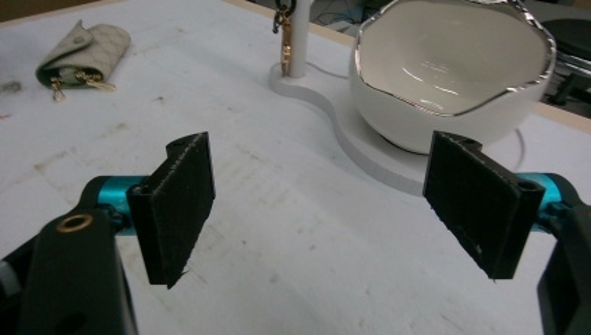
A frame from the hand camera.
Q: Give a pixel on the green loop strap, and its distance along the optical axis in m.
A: I don't see the green loop strap anywhere in the frame.
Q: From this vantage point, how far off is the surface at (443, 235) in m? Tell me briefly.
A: 0.205 m or so.
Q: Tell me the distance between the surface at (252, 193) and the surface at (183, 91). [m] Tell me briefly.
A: Around 0.162 m, point to point.
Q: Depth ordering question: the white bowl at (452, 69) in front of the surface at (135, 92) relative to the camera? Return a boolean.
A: true
